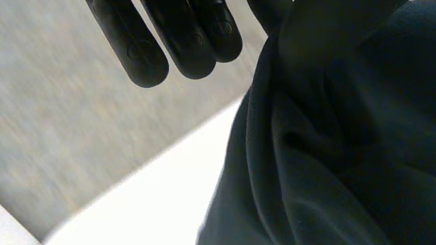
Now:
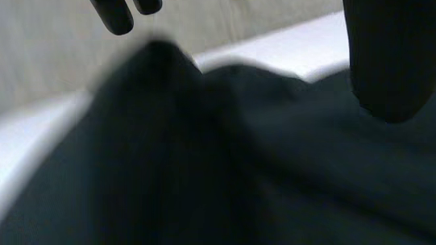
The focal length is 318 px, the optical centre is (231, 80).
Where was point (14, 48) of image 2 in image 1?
[54, 154]
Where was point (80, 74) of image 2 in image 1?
[121, 159]
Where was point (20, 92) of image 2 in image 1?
[70, 194]
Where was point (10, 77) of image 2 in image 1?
[58, 183]
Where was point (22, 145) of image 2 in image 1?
out of view
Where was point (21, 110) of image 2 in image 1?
[75, 211]
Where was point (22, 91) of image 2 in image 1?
[71, 193]
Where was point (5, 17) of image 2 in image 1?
[39, 127]
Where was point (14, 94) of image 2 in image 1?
[65, 198]
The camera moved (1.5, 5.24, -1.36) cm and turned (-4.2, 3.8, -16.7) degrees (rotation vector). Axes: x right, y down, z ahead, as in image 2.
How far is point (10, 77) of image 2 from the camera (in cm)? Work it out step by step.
In image 1: (58, 183)
Lens distortion: small
Corrected for the turn = (58, 183) rotated by (4.2, -3.8, 16.7) degrees = (13, 104)
Shift in y = 104 - 77 = 27 px
Pixels from centre = 104 - 80 = 24 px
Depth = (focal length * move down - pixels from centre * move ahead) / shift = (318 * 5.24 - 24 * (-1.36)) / 27 = (1666.32 - (-32.64)) / 27 = 1698.96 / 27 = 62.9 cm
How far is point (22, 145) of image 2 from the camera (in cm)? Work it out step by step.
In image 1: out of view, so can't triangulate
Depth: about 49.5 cm
